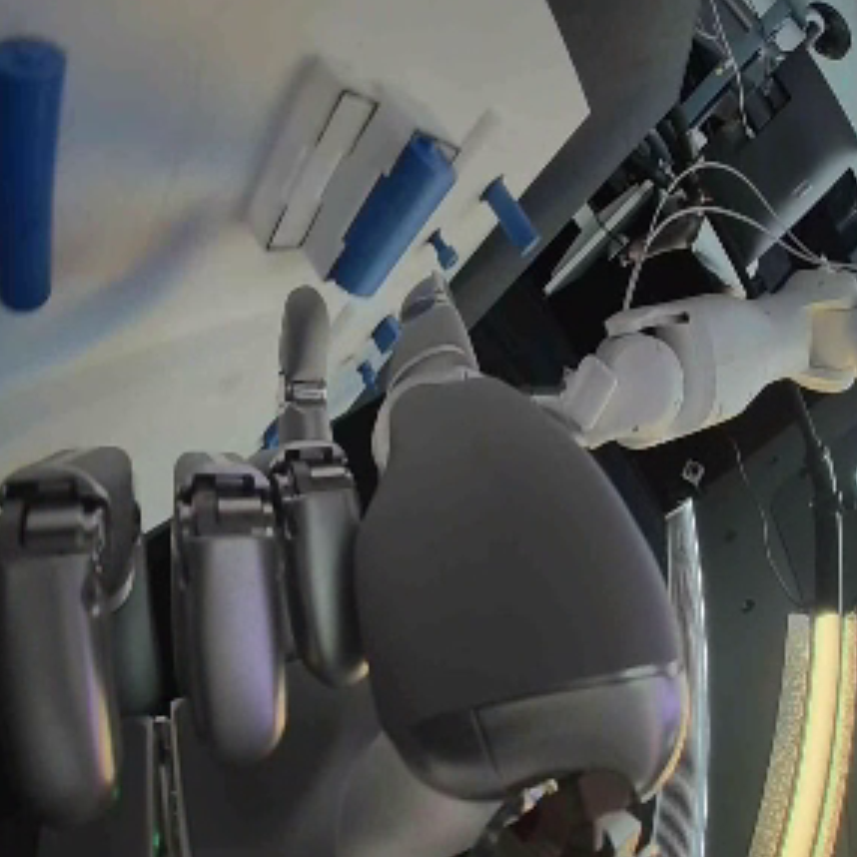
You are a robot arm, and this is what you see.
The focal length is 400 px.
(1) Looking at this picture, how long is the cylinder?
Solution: Roughly 6.1 cm.
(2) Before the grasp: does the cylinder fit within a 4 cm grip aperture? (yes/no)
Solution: Yes.
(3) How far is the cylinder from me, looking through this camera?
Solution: Roughly 14.3 cm.
